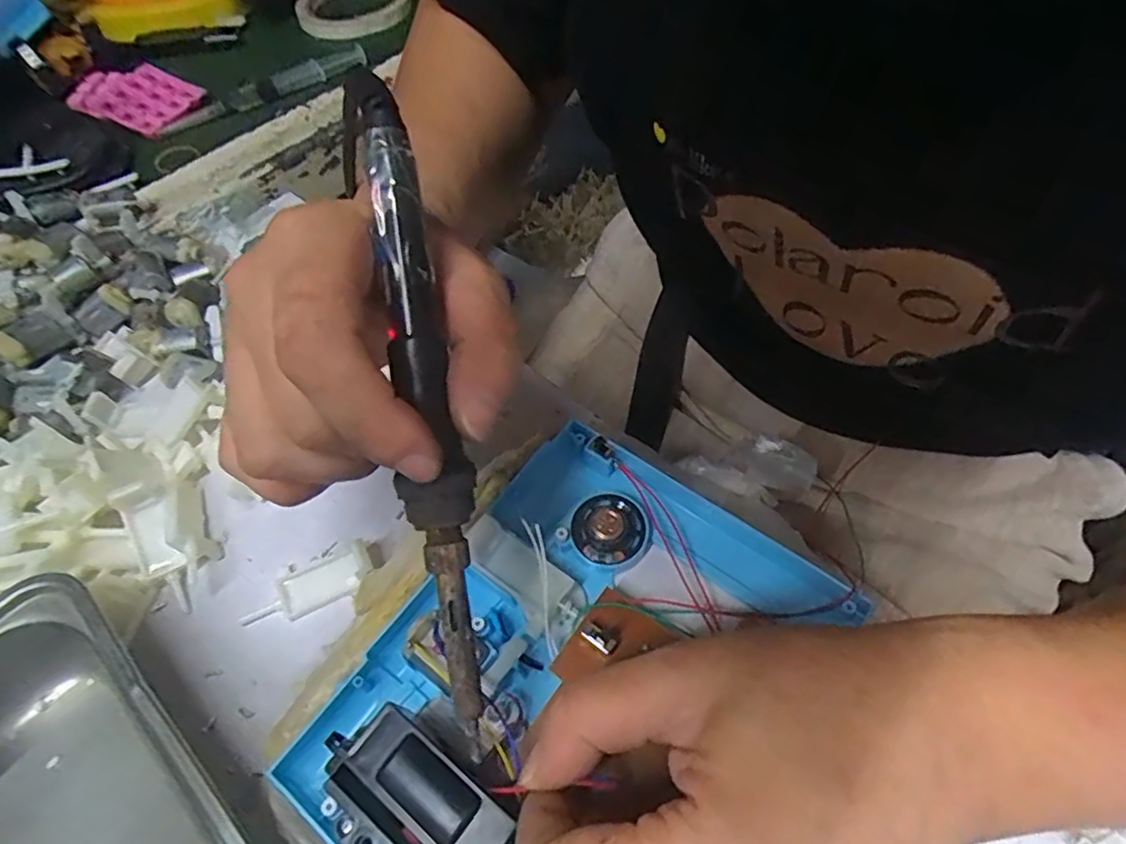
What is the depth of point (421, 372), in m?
0.168
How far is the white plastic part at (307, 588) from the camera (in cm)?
26.7
